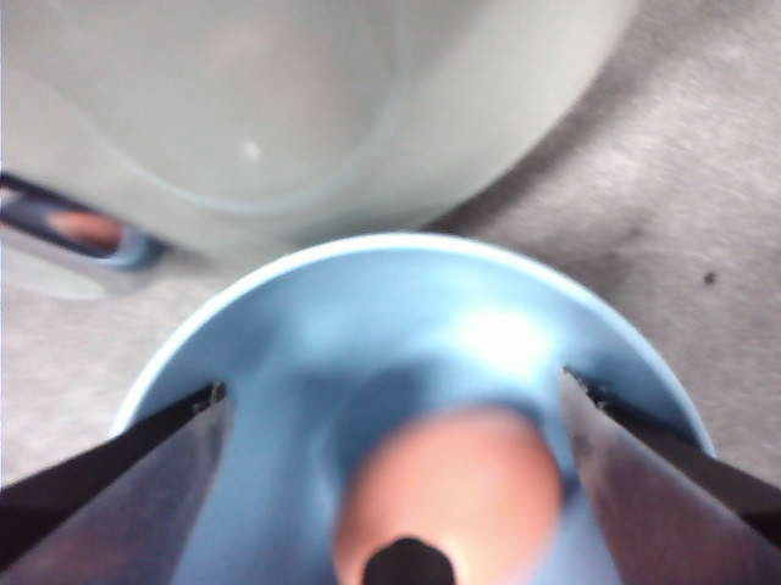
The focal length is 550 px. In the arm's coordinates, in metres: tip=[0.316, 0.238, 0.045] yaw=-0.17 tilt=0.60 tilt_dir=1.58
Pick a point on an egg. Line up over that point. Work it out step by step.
Egg: pixel (452, 488)
Going straight down, the gripper lands at: (406, 398)
Offset right in the picture ≈ 0.014 m
Offset up in the picture ≈ -0.020 m
Picture right, in the arm's axes = (cos(yaw), sin(yaw)) = (cos(-0.17), sin(-0.17)) = (0.986, -0.169)
Picture up, in the arm's axes = (-sin(yaw), cos(yaw)) = (0.169, 0.986)
Move = offset right × picture right + offset up × picture up = 0.014 × (0.986, -0.169) + (-0.020) × (0.169, 0.986) = (0.010, -0.022) m
New position = tip + move = (0.316, 0.238) + (0.010, -0.022) = (0.326, 0.216) m
Distance to move = √(0.010² + (-0.022)²) = 0.024 m
Lined up before moving (within 0.02 m)? 0.024 ≥ 0.02, so no
